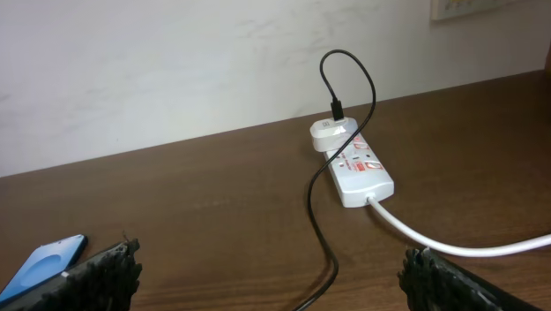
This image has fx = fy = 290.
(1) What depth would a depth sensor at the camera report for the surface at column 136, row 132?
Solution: I'd estimate 61.9 cm.
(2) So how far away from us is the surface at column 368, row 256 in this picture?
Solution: Its depth is about 28.6 cm.
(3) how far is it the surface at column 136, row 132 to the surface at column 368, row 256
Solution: I get 54.0 cm.
